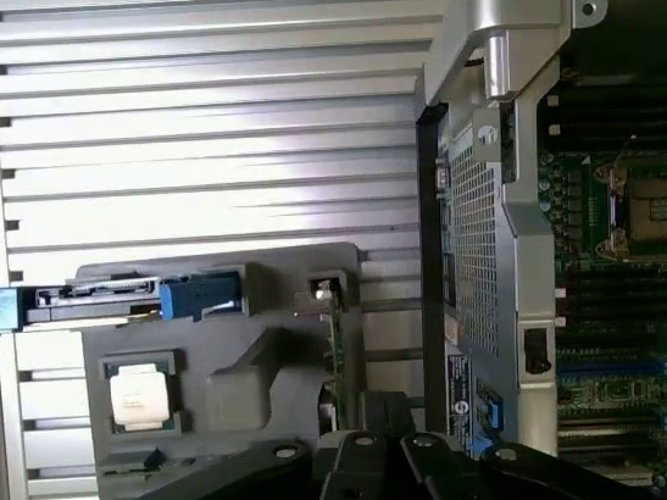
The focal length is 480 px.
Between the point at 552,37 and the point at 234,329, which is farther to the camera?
the point at 234,329

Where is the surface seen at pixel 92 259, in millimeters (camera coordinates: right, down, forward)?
(-187, 7, 375)

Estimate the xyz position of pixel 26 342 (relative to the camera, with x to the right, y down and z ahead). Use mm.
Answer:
(-240, 72, 374)

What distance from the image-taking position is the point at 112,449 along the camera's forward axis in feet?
1.19

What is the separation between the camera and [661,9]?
0.731ft

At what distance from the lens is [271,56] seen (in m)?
0.37

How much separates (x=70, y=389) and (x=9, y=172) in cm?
17.6

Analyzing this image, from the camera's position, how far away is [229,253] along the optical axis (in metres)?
0.37

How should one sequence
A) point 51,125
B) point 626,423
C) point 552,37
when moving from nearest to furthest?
point 552,37
point 626,423
point 51,125

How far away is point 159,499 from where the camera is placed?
85 mm

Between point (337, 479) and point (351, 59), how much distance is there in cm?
34.1

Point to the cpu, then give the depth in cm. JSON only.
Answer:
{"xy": [144, 396], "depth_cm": 35.2}

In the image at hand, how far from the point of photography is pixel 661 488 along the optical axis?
13.68 inches

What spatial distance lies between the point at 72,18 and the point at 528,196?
36.3cm

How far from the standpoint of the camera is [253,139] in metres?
0.37

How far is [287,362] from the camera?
364 mm

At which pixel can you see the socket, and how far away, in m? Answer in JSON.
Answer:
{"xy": [662, 210], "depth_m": 0.349}

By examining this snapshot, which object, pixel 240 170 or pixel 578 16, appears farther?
pixel 240 170

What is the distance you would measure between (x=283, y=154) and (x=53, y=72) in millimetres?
188
